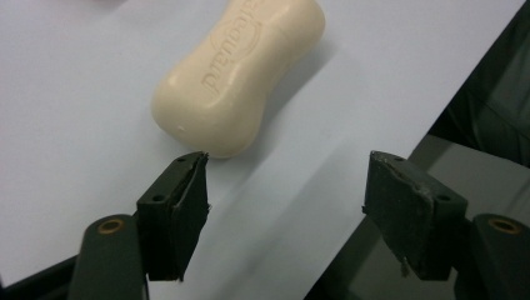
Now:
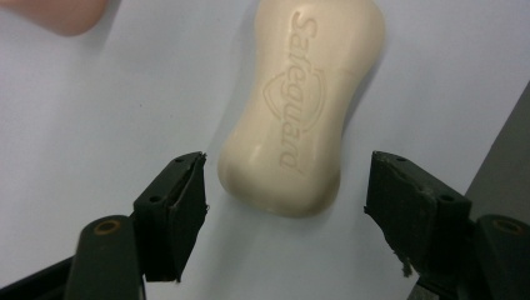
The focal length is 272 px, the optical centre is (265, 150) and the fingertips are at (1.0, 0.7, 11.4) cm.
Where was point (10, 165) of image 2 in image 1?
out of view
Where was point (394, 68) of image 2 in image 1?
[335, 70]
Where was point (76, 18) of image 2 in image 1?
out of view
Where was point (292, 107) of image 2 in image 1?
[228, 43]
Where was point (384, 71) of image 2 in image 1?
[326, 71]
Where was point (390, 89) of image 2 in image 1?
[329, 85]
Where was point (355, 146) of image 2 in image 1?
[291, 126]
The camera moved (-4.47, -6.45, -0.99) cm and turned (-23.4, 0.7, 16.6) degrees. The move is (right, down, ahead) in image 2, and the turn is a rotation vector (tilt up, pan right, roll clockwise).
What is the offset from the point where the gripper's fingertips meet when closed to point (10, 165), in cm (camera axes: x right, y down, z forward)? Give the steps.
In image 1: out of view, so can't triangulate
Depth by eye ≈ 14.5 cm
Right of the camera = (x − centre x) × depth / focal length = (10 − 265) × 14.5 / 272 = -13.6 cm
Down from the camera = (y − centre y) × depth / focal length = (165 − 150) × 14.5 / 272 = 0.8 cm
Offset = (right, down, depth) − fingertips = (-13.6, 0.8, 14.5) − (1.0, 0.7, 11.4) = (-14.6, 0.1, 3.1) cm
Would the fingertips close on that exact spot? no
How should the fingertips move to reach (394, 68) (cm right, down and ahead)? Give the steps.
In image 1: (335, 70)
Lens distortion: small
Corrected for the turn = (335, 70) rotated by (23.4, -0.7, -16.6) degrees = (298, -98)
Shift in y = -98 − 68 = -166 px
Pixels from centre = -98 − 150 = -248 px
Depth = (focal length × move down − pixels from centre × move ahead) / shift = (272 × (-6.45) − (-248) × (-0.99)) / (-166) = (-1754.4 − 245.52) / (-166) = -1999.92 / (-166) = 12.0 cm
Right of the camera = (x − centre x) × depth / focal length = (394 − 265) × 12.0 / 272 = 5.7 cm
Down from the camera = (y − centre y) × depth / focal length = (68 − 150) × 12.0 / 272 = -3.6 cm
Offset = (right, down, depth) − fingertips = (5.7, -3.6, 12.0) − (1.0, 0.7, 11.4) = (4.7, -4.3, 0.6) cm
Would the fingertips close on that exact spot? no
